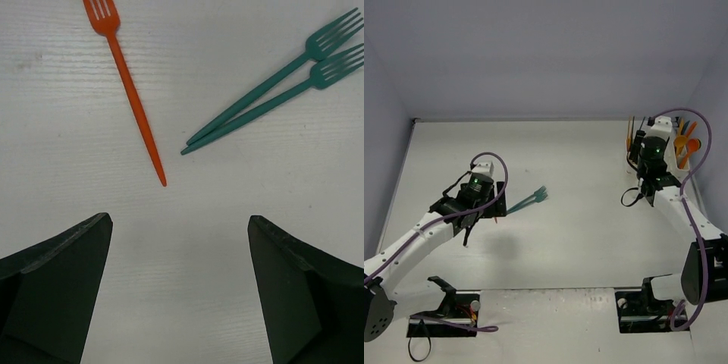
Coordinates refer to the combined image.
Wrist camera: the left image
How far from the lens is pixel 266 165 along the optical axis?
0.263 metres

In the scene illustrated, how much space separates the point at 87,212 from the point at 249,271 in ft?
0.513

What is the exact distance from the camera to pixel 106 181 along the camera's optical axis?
25.3 centimetres

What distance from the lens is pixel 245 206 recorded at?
0.266m

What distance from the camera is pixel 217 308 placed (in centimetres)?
27.6

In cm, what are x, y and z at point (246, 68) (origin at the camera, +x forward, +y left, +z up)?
(25.1, -5.5, 9.6)

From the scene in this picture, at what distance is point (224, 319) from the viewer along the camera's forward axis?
278 mm

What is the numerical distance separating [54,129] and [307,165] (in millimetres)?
221

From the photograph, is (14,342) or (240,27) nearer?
(14,342)

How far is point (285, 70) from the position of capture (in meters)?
0.249

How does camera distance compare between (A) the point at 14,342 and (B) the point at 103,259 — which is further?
(B) the point at 103,259

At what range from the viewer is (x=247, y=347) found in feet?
0.932

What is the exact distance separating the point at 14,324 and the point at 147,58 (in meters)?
0.219

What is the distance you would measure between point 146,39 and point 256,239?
0.188 metres

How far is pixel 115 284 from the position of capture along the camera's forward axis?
26.5cm

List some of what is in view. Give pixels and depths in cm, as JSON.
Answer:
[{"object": "red-orange fork", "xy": [126, 83], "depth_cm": 23.9}]

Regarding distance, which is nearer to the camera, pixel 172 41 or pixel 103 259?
pixel 103 259

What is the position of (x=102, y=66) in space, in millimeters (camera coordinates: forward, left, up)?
(241, 64, 92)
